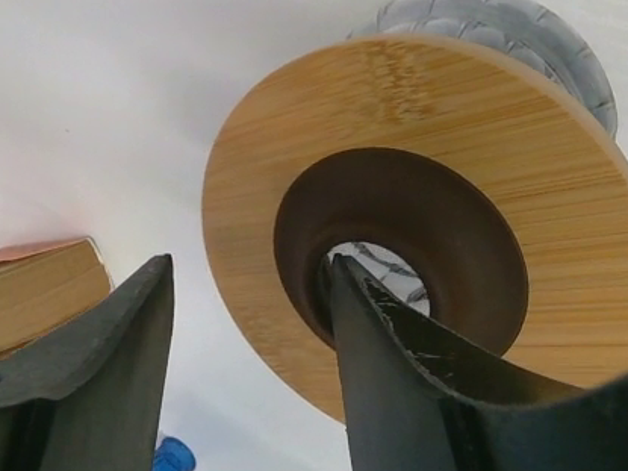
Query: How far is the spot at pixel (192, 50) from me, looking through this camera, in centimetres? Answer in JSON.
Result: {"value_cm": 28.7}
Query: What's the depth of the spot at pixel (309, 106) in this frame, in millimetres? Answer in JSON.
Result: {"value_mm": 163}
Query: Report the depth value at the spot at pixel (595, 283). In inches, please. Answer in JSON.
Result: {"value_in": 5.8}
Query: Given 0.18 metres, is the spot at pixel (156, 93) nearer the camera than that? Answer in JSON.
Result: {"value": false}
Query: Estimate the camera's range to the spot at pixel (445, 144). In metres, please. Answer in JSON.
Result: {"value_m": 0.149}
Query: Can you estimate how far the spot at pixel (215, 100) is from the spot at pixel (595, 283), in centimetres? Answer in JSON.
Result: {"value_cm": 20.4}
